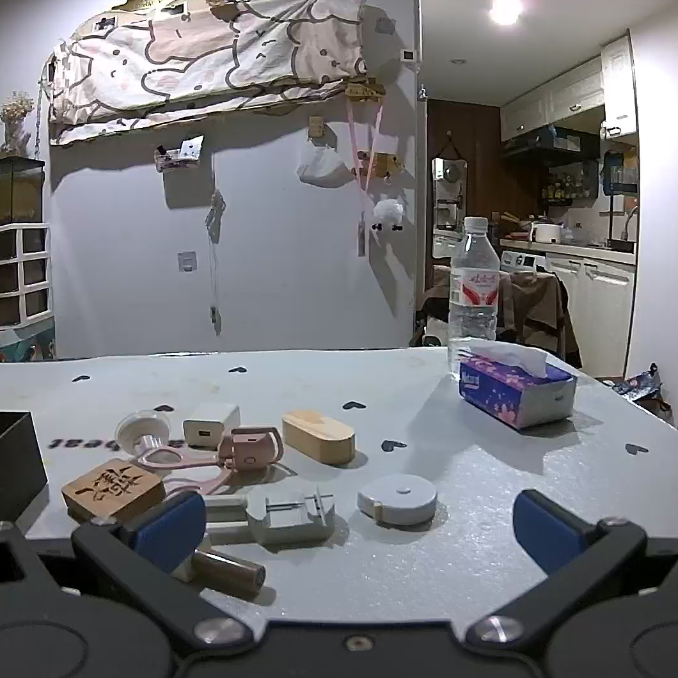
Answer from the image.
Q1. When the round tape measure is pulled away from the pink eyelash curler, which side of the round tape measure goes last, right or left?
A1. Left

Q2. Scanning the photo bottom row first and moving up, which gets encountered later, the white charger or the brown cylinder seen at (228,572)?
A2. The white charger

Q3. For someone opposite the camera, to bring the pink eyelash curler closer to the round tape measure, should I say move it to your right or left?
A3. Left

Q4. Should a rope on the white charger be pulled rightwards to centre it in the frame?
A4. Yes

